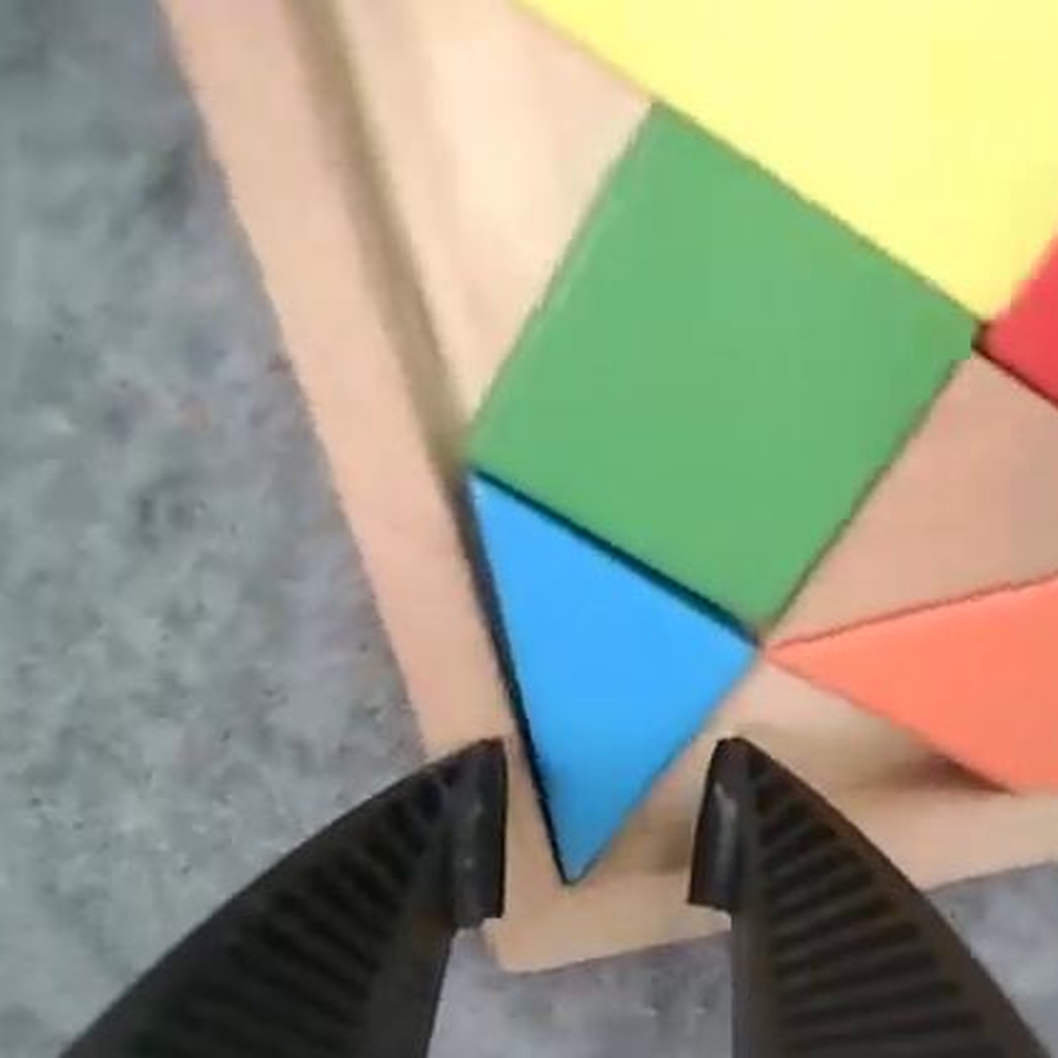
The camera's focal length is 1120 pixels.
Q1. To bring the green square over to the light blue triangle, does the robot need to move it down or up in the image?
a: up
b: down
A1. b: down

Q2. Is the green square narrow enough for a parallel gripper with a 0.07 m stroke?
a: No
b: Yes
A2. b: Yes

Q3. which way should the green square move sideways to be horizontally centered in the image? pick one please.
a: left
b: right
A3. a: left

